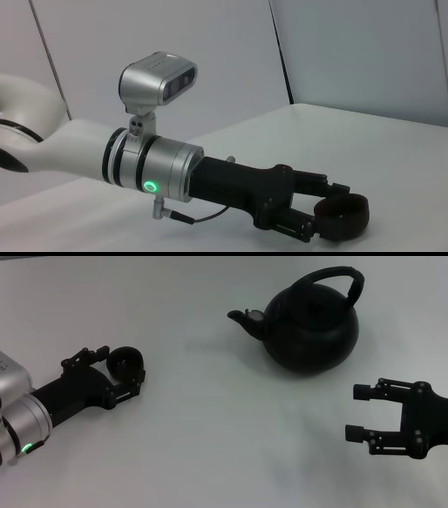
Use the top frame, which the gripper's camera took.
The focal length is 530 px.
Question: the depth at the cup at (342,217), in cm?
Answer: 47.1 cm

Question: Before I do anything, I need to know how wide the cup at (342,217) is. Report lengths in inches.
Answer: 2.0 in

